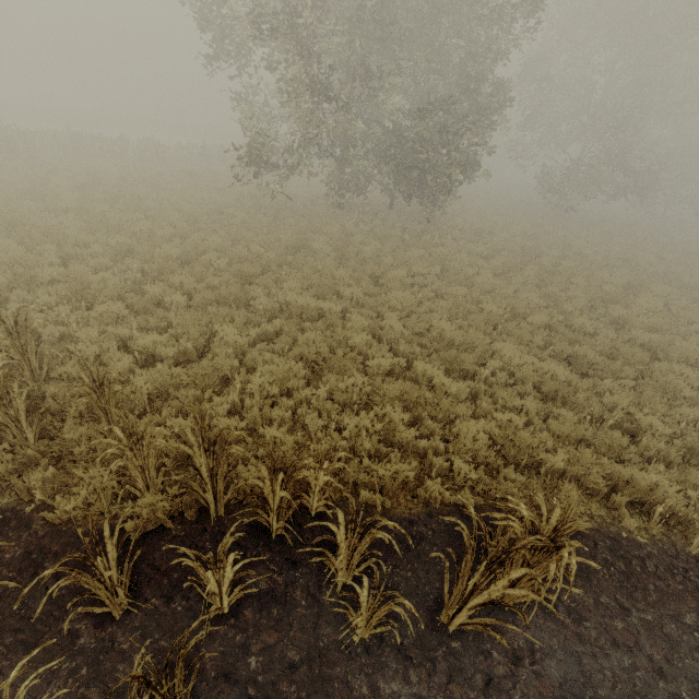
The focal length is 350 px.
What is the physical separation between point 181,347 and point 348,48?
13104 mm

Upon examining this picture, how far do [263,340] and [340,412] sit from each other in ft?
9.38

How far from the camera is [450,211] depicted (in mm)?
24922

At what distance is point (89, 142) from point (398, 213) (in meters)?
22.2

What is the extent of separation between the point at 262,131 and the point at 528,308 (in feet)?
41.8

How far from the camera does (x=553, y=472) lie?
5695 mm

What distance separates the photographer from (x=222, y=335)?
7.29 metres

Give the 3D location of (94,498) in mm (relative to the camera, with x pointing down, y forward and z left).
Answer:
(1761, 4129, 3013)

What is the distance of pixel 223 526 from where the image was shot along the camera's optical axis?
4.39 m

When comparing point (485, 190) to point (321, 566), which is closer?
point (321, 566)

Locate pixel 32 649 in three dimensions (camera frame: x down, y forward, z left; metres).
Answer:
(2.78, 3.24, 2.94)

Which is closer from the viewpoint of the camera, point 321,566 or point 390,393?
point 321,566

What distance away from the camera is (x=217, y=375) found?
22.0 ft

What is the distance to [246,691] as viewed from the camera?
3193 millimetres

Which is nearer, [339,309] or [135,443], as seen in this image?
[135,443]

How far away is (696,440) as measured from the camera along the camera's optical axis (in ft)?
21.1

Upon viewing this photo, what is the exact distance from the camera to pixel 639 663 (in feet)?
12.4

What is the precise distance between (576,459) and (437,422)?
2.23 m

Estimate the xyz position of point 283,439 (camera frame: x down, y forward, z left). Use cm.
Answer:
(133, 515, 97)

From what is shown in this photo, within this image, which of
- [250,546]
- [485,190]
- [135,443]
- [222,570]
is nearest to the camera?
[222,570]

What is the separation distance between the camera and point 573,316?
10.6m

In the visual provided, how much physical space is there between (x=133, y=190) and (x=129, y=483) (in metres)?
17.1

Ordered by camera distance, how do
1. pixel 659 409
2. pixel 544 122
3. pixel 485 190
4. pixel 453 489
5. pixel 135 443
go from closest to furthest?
pixel 135 443 → pixel 453 489 → pixel 659 409 → pixel 544 122 → pixel 485 190
